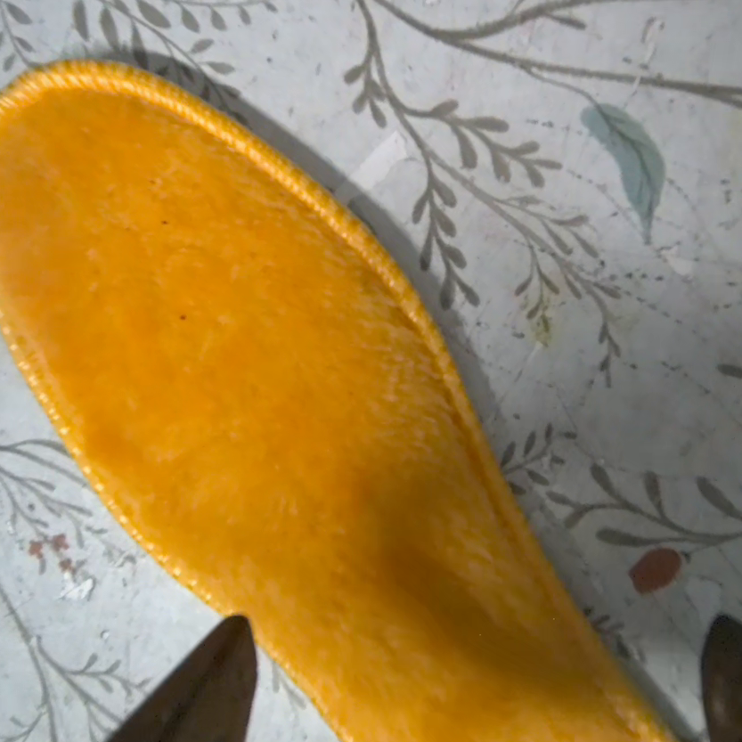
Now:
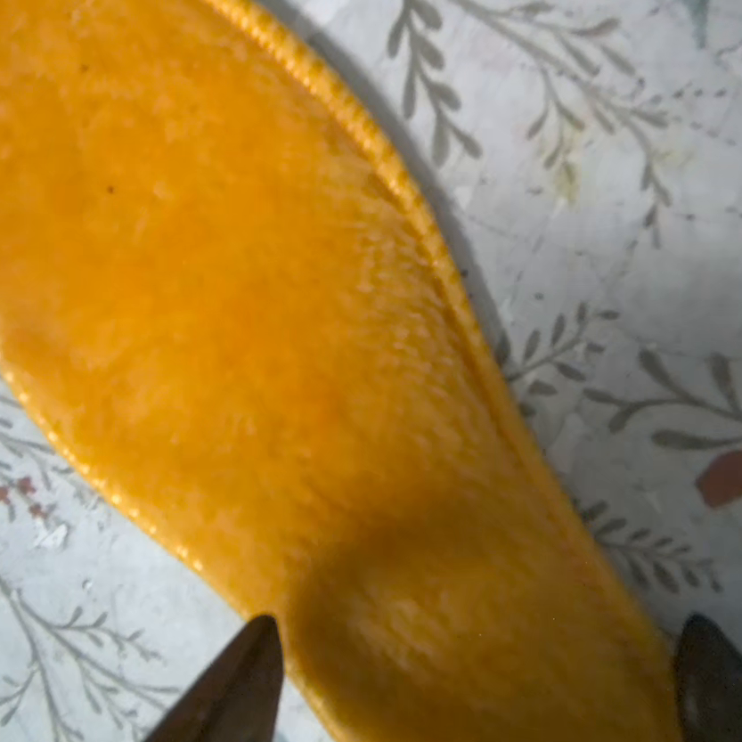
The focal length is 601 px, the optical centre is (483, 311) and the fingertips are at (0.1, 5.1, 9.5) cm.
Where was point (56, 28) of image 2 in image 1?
[142, 191]
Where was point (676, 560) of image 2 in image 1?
[613, 634]
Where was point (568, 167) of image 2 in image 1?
[545, 319]
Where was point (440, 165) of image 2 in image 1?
[446, 308]
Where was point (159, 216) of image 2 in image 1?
[222, 337]
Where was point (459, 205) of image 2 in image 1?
[459, 340]
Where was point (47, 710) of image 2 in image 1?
out of view
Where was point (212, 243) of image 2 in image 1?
[265, 360]
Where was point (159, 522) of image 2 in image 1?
[214, 590]
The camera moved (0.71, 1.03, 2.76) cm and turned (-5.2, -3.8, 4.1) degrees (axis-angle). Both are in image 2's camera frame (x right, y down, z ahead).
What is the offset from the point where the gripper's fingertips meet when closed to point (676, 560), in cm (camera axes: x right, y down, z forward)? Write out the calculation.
Same point in image 1: (613, 634)
Lens distortion: small
Corrected for the turn = (613, 634) rotated by (5.2, 3.8, -4.1) degrees = (669, 561)
Parallax in x = 669 - 676 = -7 px, too small to triangulate
Estimated depth ~ 9.7 cm
Right of the camera ~ 3.1 cm
Down from the camera ~ 3.8 cm
Offset = (right, down, depth) - fingertips = (3.1, 3.8, 9.7) - (0.1, 5.1, 9.5) = (3.0, -1.3, 0.2) cm
Is that point where the fingertips would close? maybe
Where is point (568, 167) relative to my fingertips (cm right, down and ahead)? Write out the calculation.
Same point in image 1: (545, 319)
Lens distortion: small, but non-square pixels can throw off triangulation
Estimated depth ~ 9.3 cm
Right of the camera = (x - centre x) * depth / focal length = (568 - 483) * 9.3 / 601 = 1.3 cm
Down from the camera = (y - centre y) * depth / focal length = (167 - 311) * 9.3 / 601 = -2.2 cm
Offset = (right, down, depth) - fingertips = (1.3, -2.2, 9.3) - (0.1, 5.1, 9.5) = (1.2, -7.3, -0.2) cm
Is that point where the fingertips would close? no
